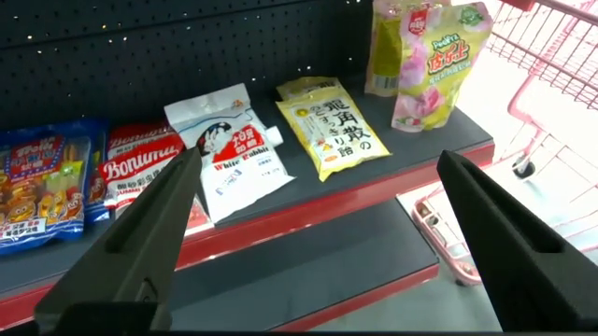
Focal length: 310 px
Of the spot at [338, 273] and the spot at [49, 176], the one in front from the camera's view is the spot at [49, 176].
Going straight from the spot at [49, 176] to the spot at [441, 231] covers thirty-four inches.
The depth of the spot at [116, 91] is twenty-one inches.
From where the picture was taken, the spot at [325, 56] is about twenty-five inches away.
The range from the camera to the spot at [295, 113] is twenty-one inches.
